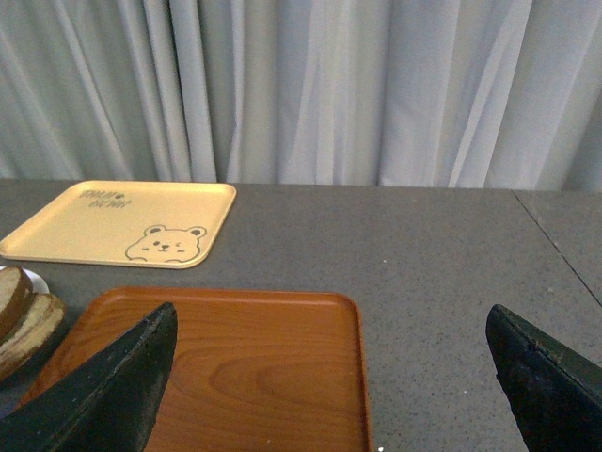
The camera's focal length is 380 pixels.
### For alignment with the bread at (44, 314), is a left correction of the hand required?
yes

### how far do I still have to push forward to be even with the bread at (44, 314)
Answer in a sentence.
To be level with the bread at (44, 314), the gripper must still advance 184 mm.

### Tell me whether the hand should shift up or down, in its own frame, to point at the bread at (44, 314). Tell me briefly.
Move down.

